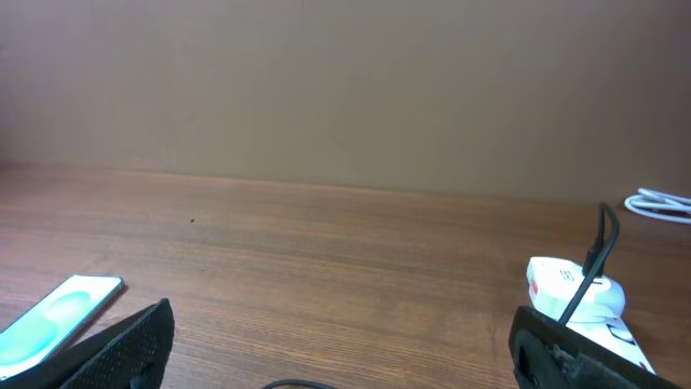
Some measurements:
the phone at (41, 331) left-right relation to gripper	Left
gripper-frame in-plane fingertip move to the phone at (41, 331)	289 millimetres to the left and 187 millimetres down
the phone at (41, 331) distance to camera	333 millimetres
